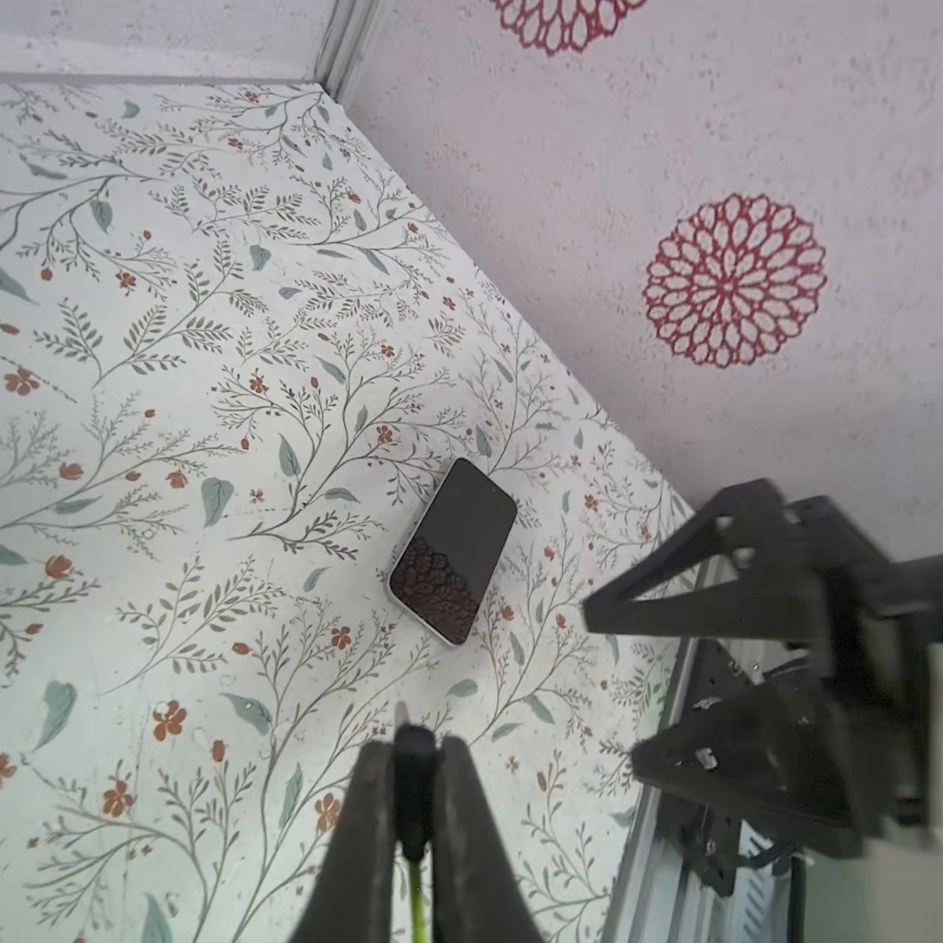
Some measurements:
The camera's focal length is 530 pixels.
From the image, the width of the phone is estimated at 6.7 cm.
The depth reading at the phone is 38.1 cm.
